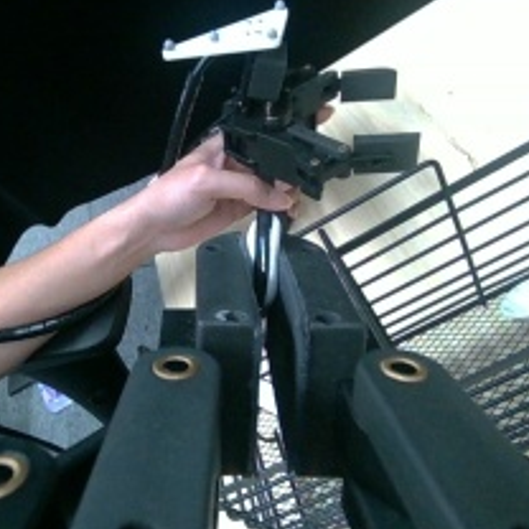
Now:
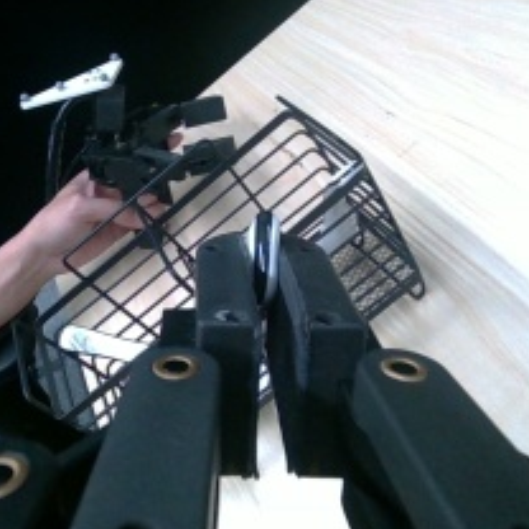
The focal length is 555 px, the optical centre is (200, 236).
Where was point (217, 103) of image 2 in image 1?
[388, 78]
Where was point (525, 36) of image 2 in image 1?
out of view
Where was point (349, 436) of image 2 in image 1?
on the gripper
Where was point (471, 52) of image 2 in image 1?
out of view
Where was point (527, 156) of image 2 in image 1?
out of view
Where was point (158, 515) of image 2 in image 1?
on the gripper
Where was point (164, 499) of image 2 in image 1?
on the gripper
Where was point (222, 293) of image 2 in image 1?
on the gripper
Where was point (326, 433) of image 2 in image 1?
on the gripper
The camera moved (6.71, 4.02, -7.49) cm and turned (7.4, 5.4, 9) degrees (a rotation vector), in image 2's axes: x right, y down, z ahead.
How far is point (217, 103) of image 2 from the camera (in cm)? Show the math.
Same point in image 1: (388, 78)
Lens distortion: small
Corrected for the turn = (388, 78) rotated by (-7.4, -5.4, -9) degrees = (307, 134)
Parallax in x = 307 - 217 = 90 px
Pixels from centre = 307 - 200 = 107 px
Depth = (focal length * move right - pixels from centre * move ahead) / parallax = (555 * 6.71 - 107 * (-7.49)) / 90 = (3724.05 - (-801.43)) / 90 = 4525.48 / 90 = 50.3 cm
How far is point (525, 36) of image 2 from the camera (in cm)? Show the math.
Same point in image 1: out of view, so can't triangulate
Depth by eye ≈ 42.6 cm
